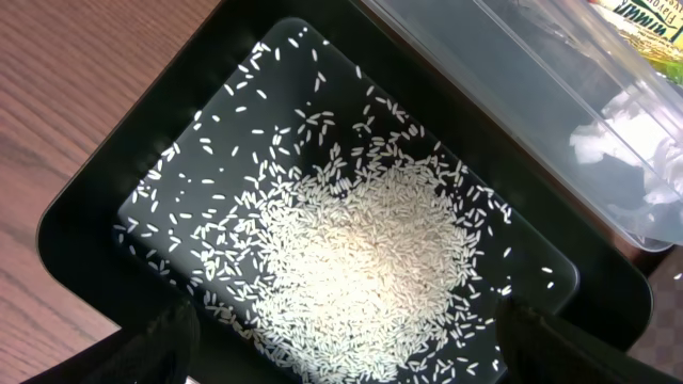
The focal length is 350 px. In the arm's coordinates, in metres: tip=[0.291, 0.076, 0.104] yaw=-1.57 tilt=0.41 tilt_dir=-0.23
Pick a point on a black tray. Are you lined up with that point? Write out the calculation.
Black tray: at (608, 309)
Spot straight below the gripper: (324, 240)
Offset right in the image ≈ 0.163 m
Offset up in the image ≈ -0.039 m
Image right, in the arm's axes = (cos(yaw), sin(yaw)) = (cos(-1.57), sin(-1.57)) = (0.001, -1.000)
Image up, in the arm's axes = (-sin(yaw), cos(yaw)) = (1.000, 0.001)
Move = offset right × image right + offset up × image up = 0.163 × (0.001, -1.000) + (-0.039) × (1.000, 0.001) = (-0.039, -0.163) m
Target = tip + move = (0.291, 0.076) + (-0.039, -0.163) = (0.252, -0.087) m
Distance to move = √((-0.039)² + (-0.163)²) = 0.168 m
Lined up (within 0.02 m)? 0.168 ≥ 0.02, so no
